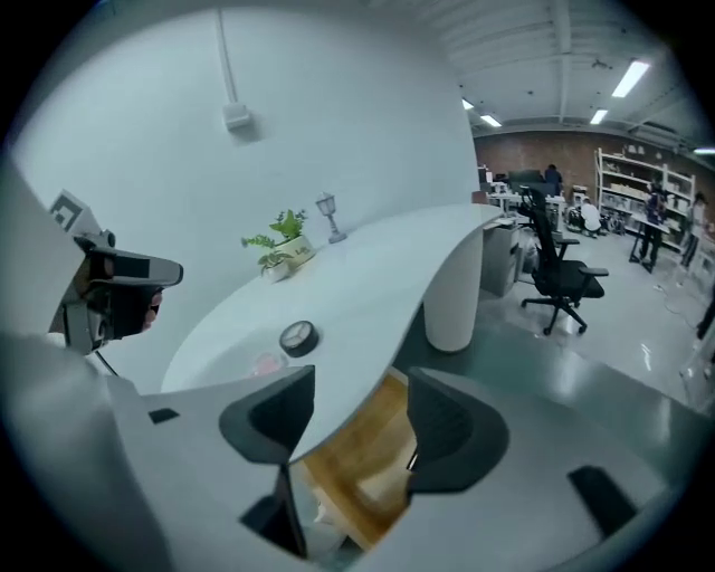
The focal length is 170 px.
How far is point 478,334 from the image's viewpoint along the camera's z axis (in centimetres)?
91.8

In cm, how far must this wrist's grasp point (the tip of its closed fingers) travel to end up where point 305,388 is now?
3.4

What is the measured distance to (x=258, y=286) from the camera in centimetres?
45.9

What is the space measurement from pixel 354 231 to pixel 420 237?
35.1 cm

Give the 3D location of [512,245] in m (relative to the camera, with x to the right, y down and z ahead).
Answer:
(1.363, -0.375, 1.192)

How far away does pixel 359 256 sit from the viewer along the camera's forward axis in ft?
1.395

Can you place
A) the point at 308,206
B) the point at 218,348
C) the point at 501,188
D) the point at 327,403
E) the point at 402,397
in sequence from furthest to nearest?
the point at 501,188, the point at 308,206, the point at 402,397, the point at 218,348, the point at 327,403

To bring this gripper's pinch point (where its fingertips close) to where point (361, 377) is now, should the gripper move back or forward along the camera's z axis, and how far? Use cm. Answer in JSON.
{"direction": "forward", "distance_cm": 4.4}

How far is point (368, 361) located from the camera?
164 millimetres

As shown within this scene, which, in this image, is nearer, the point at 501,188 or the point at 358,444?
the point at 358,444

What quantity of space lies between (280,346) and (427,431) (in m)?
0.188

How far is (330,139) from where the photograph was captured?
584mm

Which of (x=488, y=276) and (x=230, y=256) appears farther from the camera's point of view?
(x=488, y=276)

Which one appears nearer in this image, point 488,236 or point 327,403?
point 327,403

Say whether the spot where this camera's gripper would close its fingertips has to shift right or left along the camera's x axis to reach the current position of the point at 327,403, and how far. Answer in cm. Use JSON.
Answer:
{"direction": "left", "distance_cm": 2.3}

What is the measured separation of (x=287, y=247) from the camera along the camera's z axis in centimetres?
47.2

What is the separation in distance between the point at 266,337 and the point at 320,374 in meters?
0.130

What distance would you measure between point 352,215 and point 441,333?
0.748m

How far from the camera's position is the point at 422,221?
22.35 inches

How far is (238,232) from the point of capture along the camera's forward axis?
1.691ft

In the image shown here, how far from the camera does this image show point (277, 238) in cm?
59.9

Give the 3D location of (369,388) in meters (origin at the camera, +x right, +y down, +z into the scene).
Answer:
(0.008, 0.091, 0.138)

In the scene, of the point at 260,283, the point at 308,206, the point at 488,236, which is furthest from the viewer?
the point at 488,236

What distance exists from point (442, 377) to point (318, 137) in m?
0.852

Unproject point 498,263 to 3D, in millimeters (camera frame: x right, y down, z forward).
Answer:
(1313, -226, 1333)

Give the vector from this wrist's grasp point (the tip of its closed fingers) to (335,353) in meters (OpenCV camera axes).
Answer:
(-0.021, 0.023, 0.077)

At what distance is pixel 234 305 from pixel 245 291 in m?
0.082
